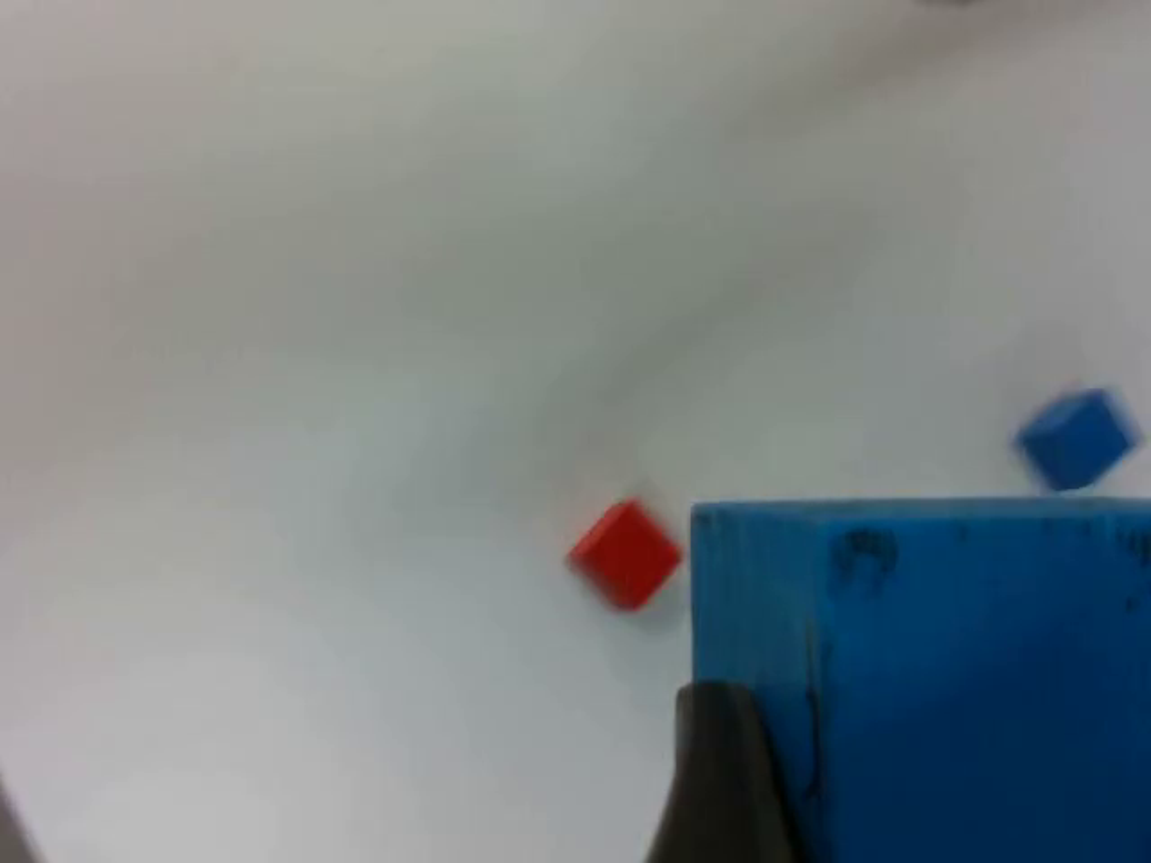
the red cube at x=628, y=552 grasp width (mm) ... 34
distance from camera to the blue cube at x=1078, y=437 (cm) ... 43.8
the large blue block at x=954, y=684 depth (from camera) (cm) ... 8.9
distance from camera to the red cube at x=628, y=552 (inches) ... 15.5
